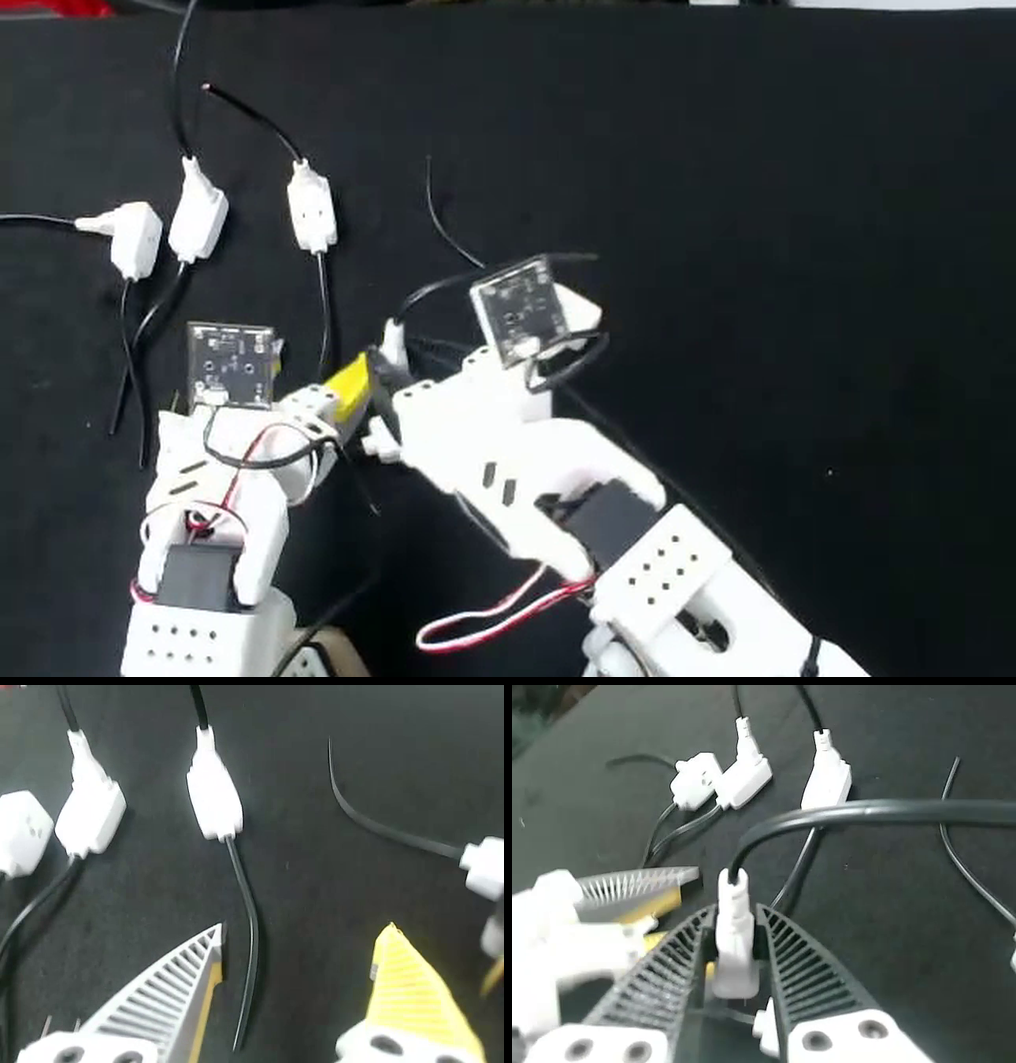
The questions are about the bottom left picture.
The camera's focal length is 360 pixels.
* **estimated 3D distance, the lead at pixel (252, 921) to the point at (398, 981):** 11.8 cm
* **measured depth of the point at (444, 1036):** 7.5 cm
* **viewer distance to the lead at pixel (252, 921):** 20.3 cm
* **the point at (437, 797) distance from lens:** 26.7 cm
* **the point at (307, 930) distance from viewpoint:** 20.2 cm
* **range to the point at (357, 977):** 18.8 cm
